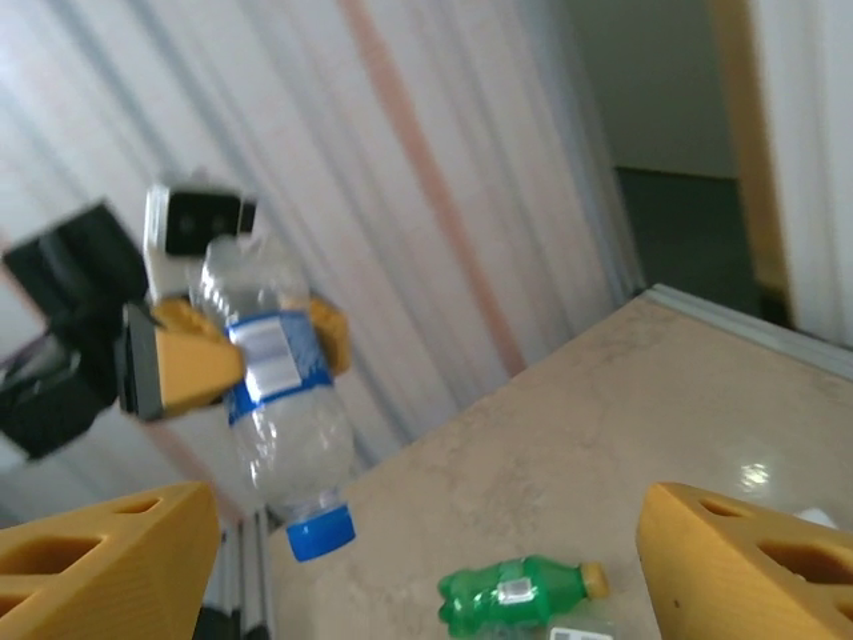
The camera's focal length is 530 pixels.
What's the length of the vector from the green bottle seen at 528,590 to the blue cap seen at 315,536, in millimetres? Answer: Around 319 millimetres, point to point.
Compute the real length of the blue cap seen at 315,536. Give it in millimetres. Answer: Best guess, 30 millimetres.
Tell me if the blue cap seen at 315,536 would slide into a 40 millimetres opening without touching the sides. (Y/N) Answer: Y
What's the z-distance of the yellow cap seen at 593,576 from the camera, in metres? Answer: The camera is 0.474 metres from the yellow cap seen at 593,576.
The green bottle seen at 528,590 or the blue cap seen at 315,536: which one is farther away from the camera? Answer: The green bottle sits farther back.
